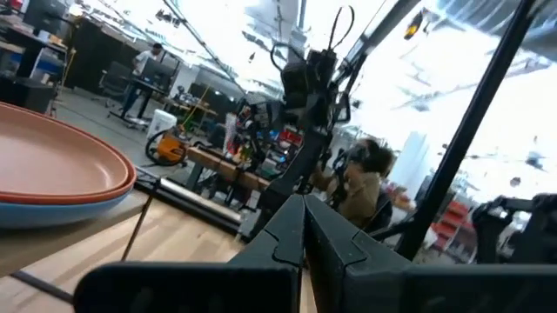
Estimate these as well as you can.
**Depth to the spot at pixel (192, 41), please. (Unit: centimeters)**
533.8 cm

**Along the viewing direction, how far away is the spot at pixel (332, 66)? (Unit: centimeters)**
53.9 cm

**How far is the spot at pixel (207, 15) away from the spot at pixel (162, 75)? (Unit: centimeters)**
142.8 cm

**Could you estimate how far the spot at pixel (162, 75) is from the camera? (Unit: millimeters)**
5435 mm

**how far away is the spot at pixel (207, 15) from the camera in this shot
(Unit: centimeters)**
524.5 cm

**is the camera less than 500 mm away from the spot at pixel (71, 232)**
yes

